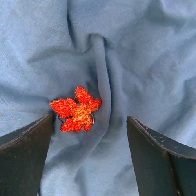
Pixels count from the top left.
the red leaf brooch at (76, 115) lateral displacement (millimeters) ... left by 12
